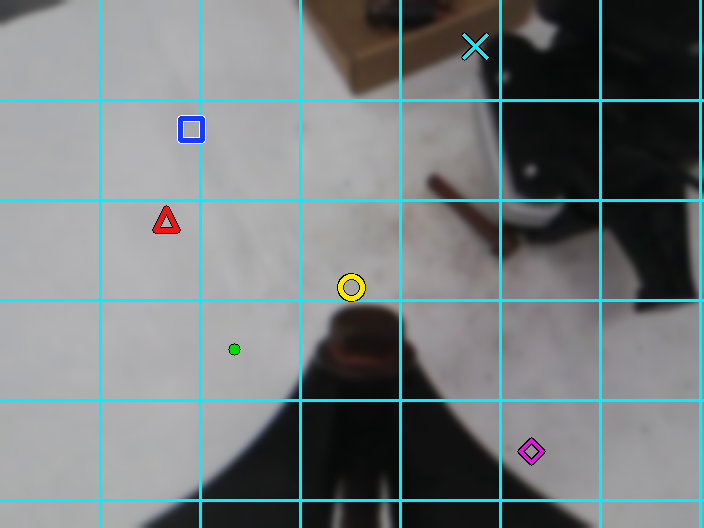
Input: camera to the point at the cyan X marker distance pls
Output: 42 cm
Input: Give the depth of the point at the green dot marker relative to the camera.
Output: 33 cm
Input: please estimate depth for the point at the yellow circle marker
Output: 34 cm
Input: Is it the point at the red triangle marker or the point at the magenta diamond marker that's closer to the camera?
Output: the point at the magenta diamond marker
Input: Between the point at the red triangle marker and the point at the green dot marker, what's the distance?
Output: 10 cm
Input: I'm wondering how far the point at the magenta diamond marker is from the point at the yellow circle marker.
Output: 14 cm
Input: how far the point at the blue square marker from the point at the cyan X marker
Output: 22 cm
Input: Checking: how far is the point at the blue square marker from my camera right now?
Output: 39 cm
